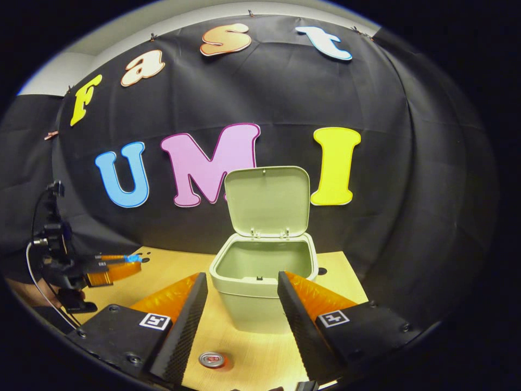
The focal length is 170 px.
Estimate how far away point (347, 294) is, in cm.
39.9
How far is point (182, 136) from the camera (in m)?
0.506
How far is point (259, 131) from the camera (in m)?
0.468
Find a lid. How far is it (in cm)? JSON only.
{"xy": [267, 190], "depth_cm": 36.8}
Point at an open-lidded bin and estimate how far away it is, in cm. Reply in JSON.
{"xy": [269, 247], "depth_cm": 42.6}
